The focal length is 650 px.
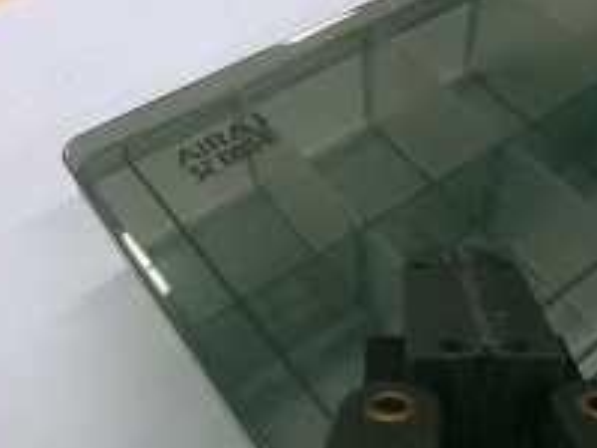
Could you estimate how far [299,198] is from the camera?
0.18 metres

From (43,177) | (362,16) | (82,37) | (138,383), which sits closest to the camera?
(138,383)

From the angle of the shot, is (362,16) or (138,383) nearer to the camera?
(138,383)

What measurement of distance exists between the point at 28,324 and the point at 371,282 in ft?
0.36

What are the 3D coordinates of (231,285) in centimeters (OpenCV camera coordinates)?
(-1.6, 1.5, 16.5)

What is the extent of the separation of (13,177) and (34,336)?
0.07m

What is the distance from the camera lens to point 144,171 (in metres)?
0.19

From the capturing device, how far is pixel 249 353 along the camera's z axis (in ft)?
0.51

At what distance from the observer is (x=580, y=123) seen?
19.7 centimetres

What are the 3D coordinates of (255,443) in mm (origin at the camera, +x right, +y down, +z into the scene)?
(-9, 46, 137)

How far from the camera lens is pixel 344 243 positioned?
168 millimetres

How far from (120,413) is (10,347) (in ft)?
0.14

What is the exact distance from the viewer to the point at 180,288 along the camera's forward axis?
0.16m

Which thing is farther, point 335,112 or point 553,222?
point 335,112

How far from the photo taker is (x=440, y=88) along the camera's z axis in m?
0.19

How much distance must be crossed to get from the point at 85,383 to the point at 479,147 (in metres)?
0.13

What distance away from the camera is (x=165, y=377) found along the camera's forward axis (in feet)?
0.63

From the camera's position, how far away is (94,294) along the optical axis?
212 millimetres

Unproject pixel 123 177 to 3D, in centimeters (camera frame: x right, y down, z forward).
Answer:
(-4.6, -1.2, 18.6)

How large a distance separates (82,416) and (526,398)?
14.9cm

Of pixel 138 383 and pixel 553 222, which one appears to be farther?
pixel 138 383

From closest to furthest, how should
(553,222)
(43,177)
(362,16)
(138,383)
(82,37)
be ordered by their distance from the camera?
(553,222), (138,383), (362,16), (43,177), (82,37)

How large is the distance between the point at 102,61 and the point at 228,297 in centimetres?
15.7
